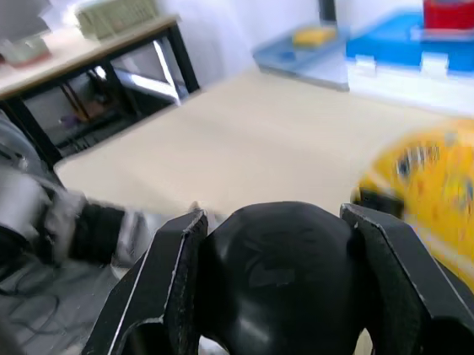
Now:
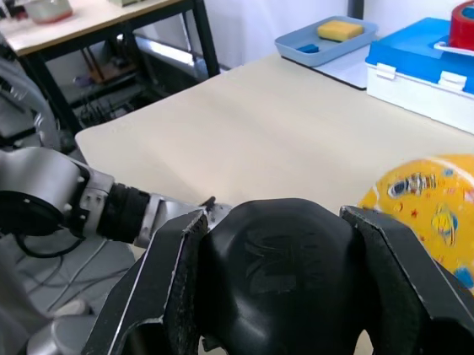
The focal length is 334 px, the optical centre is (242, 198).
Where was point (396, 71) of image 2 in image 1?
[376, 65]
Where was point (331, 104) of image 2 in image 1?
[315, 105]
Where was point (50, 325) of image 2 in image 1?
out of view
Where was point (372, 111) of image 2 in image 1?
[357, 107]
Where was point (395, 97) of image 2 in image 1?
[378, 90]
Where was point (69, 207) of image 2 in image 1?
[35, 232]
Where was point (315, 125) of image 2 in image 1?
[300, 127]
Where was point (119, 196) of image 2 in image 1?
[91, 214]
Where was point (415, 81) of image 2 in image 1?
[396, 70]
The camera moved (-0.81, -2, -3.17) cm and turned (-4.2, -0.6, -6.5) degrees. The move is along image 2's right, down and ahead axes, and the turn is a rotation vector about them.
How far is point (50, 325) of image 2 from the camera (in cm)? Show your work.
Same point in image 1: out of view, so can't triangulate
Estimated depth ≈ 45.3 cm
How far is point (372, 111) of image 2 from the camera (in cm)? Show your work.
Same point in image 1: (357, 107)
Lens distortion: small
Corrected for the turn = (357, 107) rotated by (4.2, 0.6, 6.5) degrees = (375, 94)
Disparity in y = 94 - 111 = -17 px
Pixels from centre = 94 - 198 = -104 px
Depth = (focal length · move down - pixels from centre · move ahead) / disparity = (334 · (-2) - (-104) · (-3.17)) / (-17) = (-668 - 329.68) / (-17) = -997.68 / (-17) = 58.7 cm
